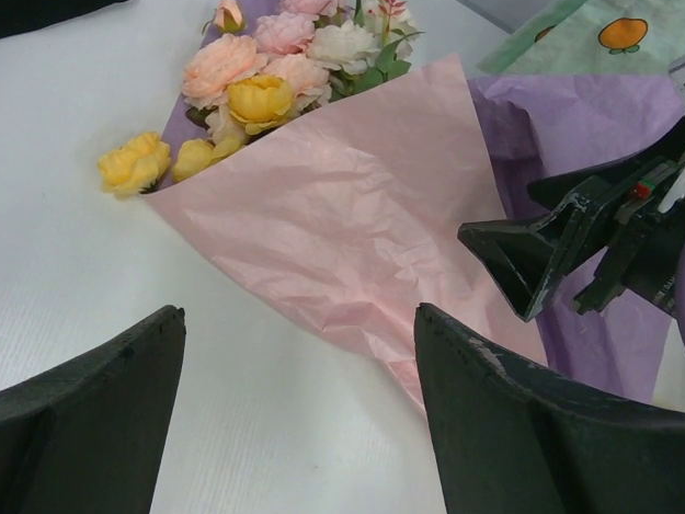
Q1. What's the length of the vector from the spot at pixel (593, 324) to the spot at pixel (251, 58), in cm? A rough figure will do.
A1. 34 cm

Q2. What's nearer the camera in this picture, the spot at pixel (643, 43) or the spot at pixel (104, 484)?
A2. the spot at pixel (104, 484)

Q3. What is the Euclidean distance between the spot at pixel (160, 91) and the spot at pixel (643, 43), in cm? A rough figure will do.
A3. 41 cm

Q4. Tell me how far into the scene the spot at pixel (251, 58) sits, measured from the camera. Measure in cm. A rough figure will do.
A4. 37 cm

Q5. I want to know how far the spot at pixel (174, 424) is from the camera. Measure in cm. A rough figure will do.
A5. 34 cm

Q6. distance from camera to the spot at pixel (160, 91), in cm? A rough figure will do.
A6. 39 cm

